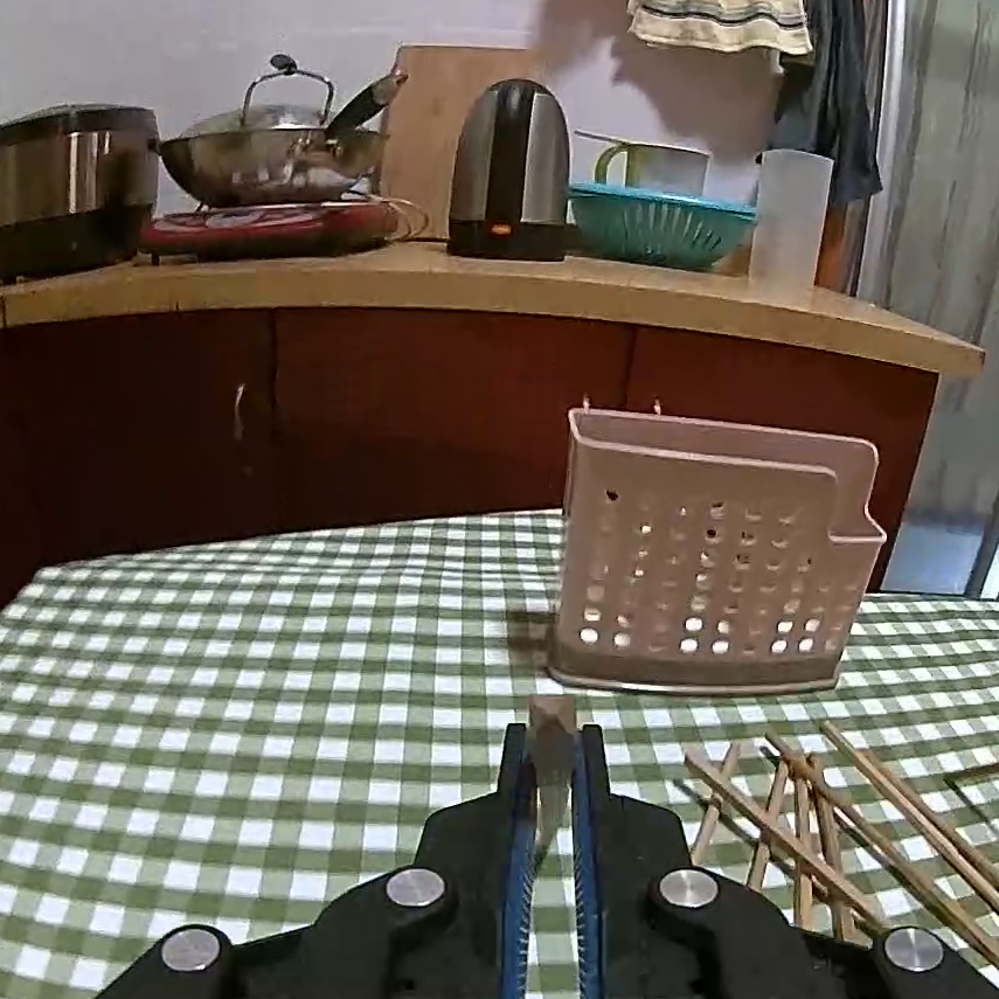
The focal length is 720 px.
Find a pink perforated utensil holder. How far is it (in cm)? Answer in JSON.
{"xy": [720, 552], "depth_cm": 37.0}
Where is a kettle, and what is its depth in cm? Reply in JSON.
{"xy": [512, 151], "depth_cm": 71.9}
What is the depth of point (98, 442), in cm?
70.0
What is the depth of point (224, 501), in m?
0.75
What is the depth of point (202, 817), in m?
0.29
